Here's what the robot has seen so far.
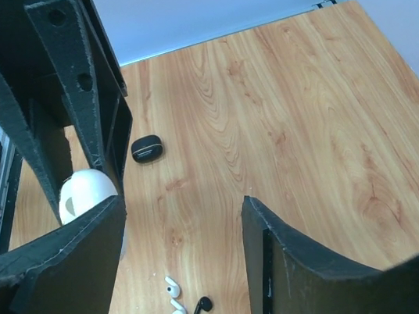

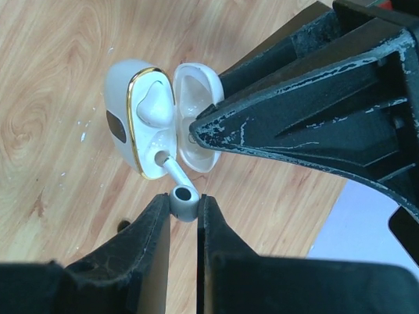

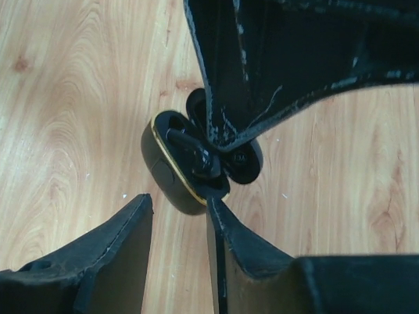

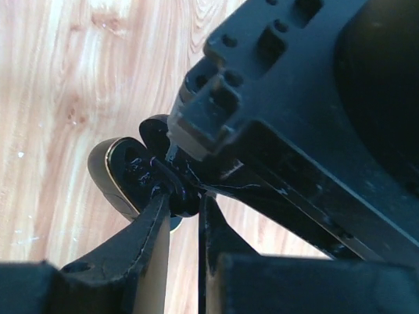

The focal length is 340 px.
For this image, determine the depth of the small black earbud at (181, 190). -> 146 millimeters, roughly.
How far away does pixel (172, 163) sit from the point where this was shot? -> 150 millimeters, roughly.
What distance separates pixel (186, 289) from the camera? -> About 379 millimeters.
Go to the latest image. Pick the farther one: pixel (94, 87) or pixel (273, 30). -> My answer is pixel (94, 87).
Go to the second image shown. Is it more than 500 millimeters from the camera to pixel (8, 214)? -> no
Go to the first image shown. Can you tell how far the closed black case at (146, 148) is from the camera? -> Somewhere near 551 millimeters.
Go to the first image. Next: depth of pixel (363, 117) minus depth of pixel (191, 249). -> Around 70 millimeters deeper.
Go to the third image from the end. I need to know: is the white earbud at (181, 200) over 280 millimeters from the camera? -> no
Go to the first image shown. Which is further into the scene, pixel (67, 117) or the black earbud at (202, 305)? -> The black earbud at (202, 305) is the more distant one.
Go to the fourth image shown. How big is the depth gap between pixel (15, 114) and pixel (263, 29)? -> Roughly 187 millimeters.
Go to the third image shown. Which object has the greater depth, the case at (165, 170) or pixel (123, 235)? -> It's the case at (165, 170).
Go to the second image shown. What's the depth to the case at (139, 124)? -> Roughly 140 millimeters from the viewpoint.
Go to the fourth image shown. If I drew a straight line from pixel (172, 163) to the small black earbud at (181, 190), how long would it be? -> Looks like 13 millimeters.
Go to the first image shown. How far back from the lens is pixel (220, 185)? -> I'd say 513 millimeters.
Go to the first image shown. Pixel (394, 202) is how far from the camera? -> 452 millimeters from the camera.
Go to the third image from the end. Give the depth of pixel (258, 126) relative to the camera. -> Roughly 139 millimeters.
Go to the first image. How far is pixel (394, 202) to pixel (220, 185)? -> 237 millimeters or so.
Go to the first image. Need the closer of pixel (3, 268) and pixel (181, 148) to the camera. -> The nearer one is pixel (3, 268).
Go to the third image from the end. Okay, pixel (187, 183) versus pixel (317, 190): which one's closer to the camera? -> It's pixel (187, 183).
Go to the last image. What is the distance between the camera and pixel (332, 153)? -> I'd say 62 millimeters.
